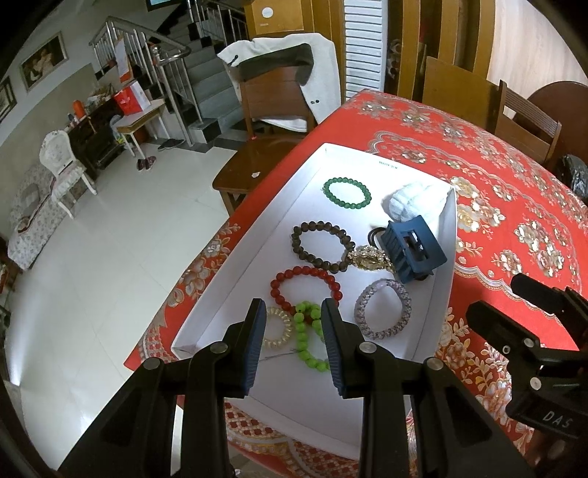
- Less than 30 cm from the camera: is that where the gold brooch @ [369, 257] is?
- yes
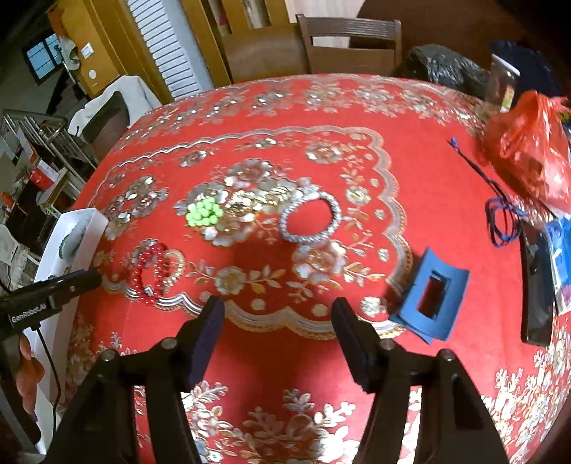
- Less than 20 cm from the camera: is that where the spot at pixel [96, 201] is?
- no
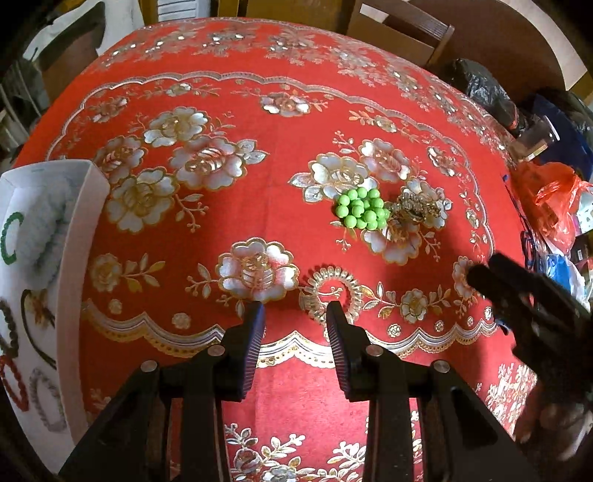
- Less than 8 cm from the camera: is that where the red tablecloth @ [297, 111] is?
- no
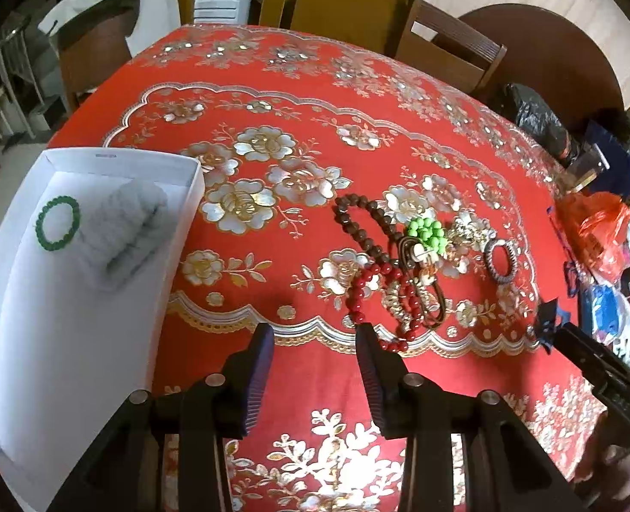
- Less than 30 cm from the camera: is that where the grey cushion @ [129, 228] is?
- yes
